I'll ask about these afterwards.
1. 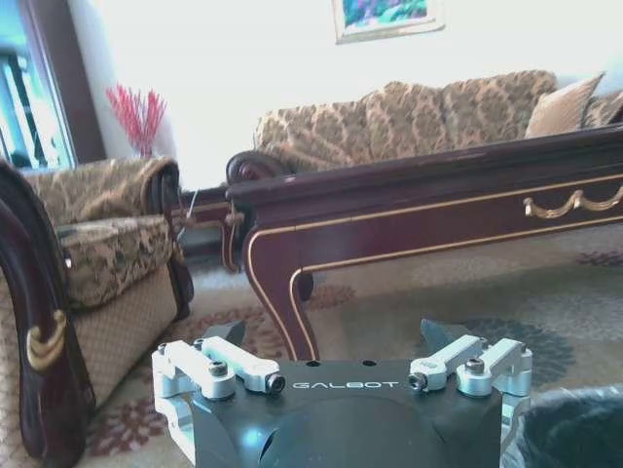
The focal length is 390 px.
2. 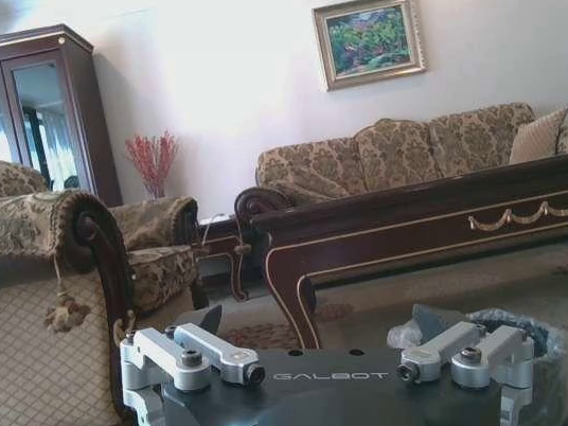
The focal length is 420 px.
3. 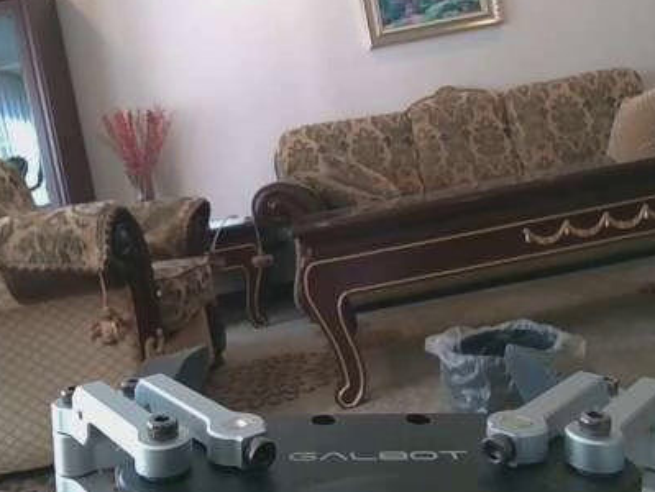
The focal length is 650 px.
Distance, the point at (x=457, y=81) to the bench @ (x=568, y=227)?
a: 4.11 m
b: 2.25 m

b

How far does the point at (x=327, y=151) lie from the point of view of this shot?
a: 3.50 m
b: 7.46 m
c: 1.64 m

a

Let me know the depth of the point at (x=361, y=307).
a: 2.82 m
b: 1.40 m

a

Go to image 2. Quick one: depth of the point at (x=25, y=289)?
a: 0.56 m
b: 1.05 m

b

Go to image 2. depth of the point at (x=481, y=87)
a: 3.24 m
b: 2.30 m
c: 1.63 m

a

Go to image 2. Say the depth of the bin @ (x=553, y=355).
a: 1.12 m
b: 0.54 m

b

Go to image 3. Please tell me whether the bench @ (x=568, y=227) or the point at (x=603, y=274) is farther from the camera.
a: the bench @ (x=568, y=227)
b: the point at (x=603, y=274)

b

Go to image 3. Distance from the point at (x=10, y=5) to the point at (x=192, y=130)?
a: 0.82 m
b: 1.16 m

b

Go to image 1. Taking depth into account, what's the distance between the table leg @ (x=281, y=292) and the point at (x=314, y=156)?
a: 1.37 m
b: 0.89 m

a

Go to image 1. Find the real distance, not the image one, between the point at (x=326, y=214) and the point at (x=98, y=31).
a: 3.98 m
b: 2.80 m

b

